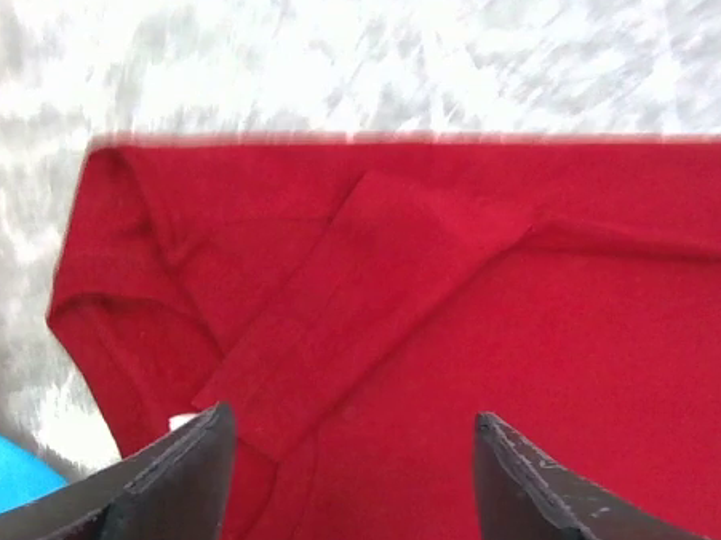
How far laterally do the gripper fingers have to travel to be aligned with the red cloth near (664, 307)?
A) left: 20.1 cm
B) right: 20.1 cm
B
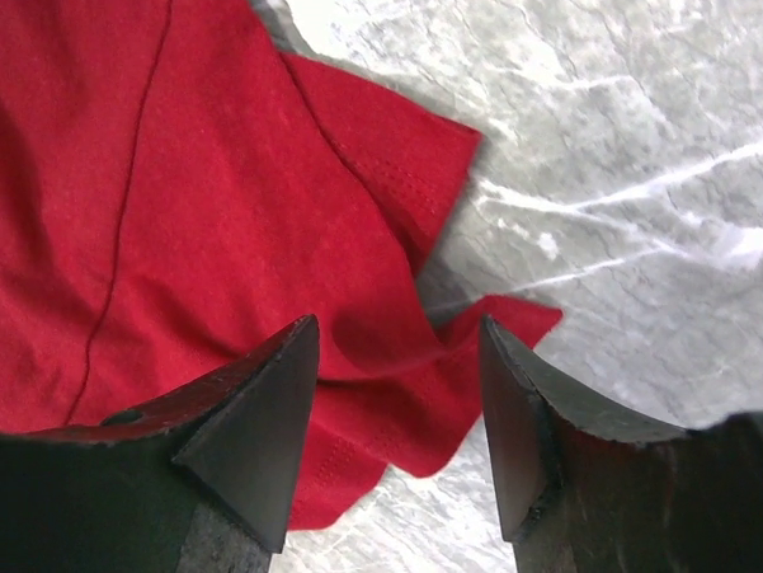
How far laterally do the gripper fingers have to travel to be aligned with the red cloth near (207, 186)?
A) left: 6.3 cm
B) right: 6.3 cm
A
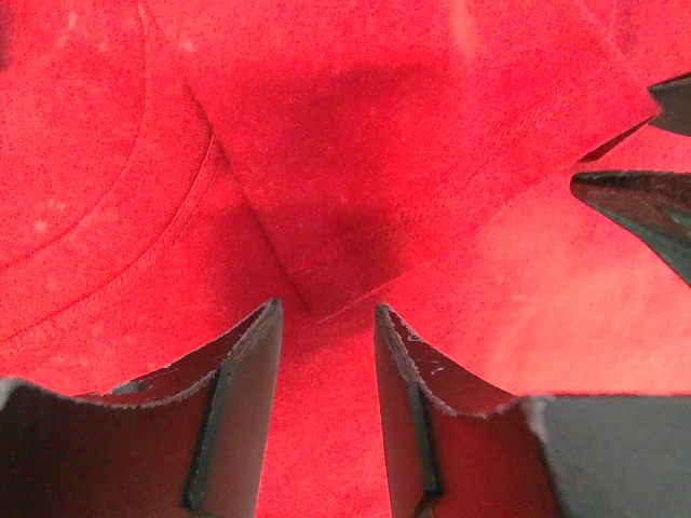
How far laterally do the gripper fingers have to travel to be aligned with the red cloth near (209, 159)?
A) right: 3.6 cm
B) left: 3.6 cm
B
